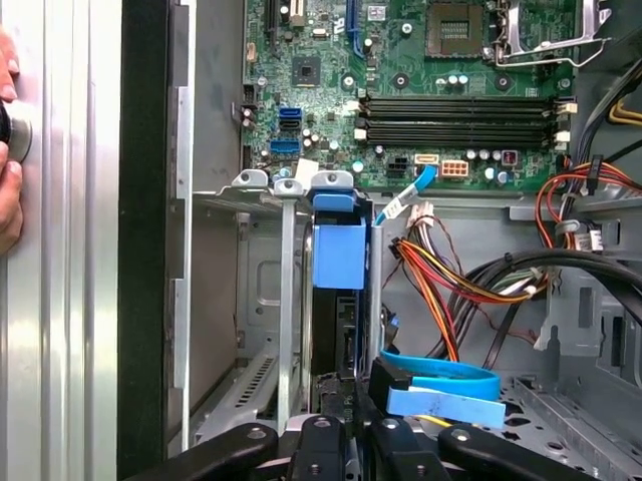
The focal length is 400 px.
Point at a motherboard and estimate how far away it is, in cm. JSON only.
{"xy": [379, 90], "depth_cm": 29.8}
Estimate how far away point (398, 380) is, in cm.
12.6
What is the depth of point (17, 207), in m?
0.33
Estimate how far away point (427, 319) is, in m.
0.31
